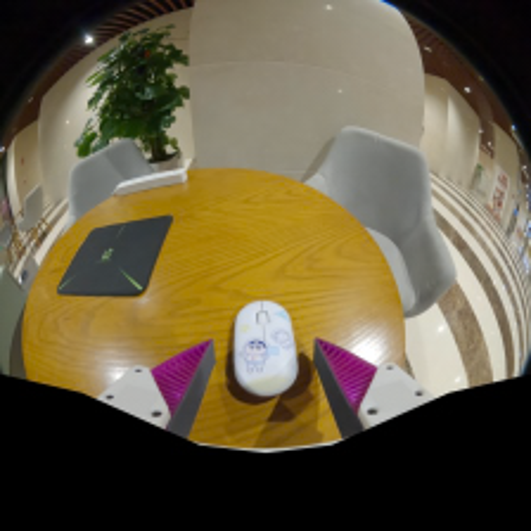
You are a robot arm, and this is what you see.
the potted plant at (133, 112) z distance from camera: 978mm.
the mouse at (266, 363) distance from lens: 165mm.
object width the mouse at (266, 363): 55mm.
